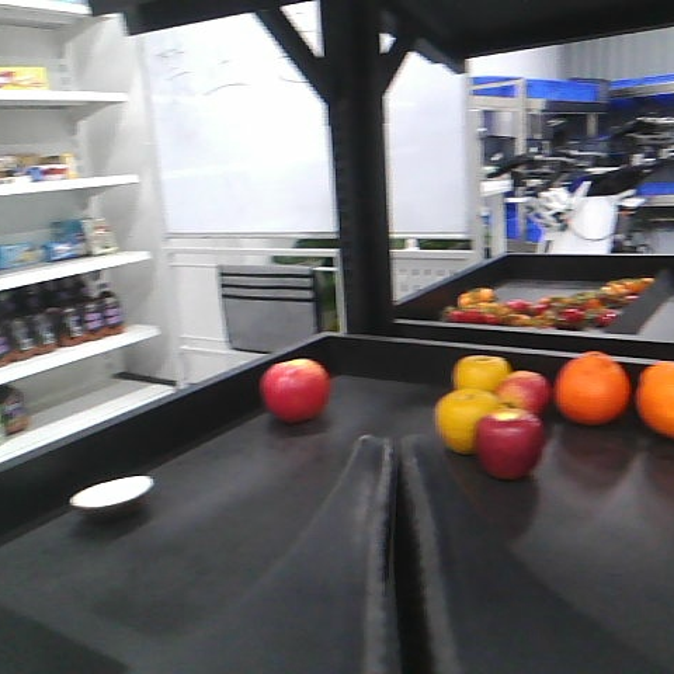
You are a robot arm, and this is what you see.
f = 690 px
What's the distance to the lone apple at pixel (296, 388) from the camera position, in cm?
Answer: 97.6 centimetres, roughly.
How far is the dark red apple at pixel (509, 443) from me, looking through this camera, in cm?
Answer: I'd say 76.5 centimetres.
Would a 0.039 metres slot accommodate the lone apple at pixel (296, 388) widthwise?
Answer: No
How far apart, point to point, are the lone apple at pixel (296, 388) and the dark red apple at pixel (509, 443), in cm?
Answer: 33.9 centimetres or so.
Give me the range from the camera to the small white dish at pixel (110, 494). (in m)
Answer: Its depth is about 0.761 metres.
